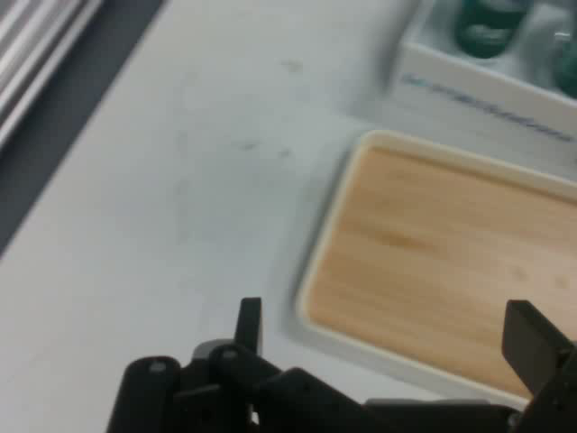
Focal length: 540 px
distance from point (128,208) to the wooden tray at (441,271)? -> 0.272 metres
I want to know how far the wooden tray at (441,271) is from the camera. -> 0.450 metres
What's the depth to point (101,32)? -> 0.550 metres
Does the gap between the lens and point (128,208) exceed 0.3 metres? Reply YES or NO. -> YES
